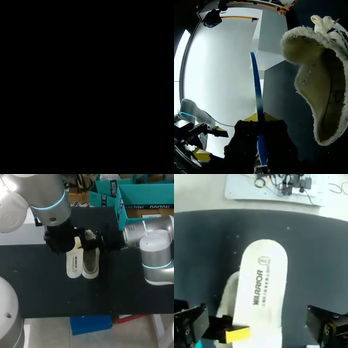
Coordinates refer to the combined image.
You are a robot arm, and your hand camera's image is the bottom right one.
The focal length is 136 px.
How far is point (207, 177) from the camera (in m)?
1.03
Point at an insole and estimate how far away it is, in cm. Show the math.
Pixel: (262, 296)
Opposite edges: (234, 304), (282, 308)
Size in the image = √((282 − 234)² + (308 − 304)²) = 48 px
Physical size ≈ 6.9 cm
Distance from the camera = focal length × physical size / size in the image = 136 × 6.9 / 48 = 19.6 cm
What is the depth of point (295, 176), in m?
0.81
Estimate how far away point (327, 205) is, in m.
0.89
